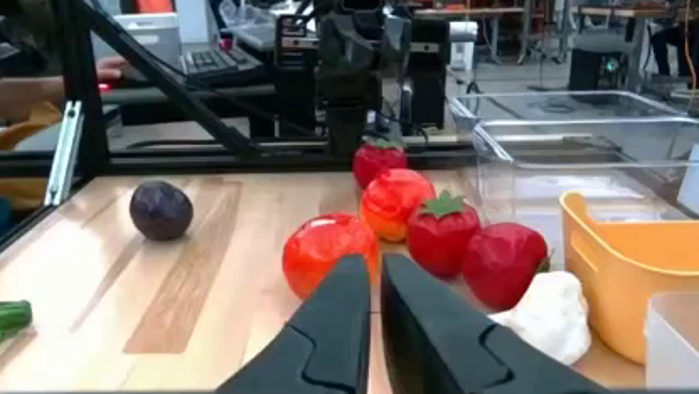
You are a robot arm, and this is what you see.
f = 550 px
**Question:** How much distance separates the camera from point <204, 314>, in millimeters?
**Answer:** roughly 431 mm

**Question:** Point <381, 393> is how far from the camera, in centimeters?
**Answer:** roughly 34.8 cm

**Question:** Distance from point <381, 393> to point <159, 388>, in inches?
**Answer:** roughly 5.6 in

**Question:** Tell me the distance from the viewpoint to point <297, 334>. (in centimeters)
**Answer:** roughly 7.2 cm

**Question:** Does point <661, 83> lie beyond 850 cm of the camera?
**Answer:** nope

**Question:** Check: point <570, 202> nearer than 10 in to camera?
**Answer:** nope

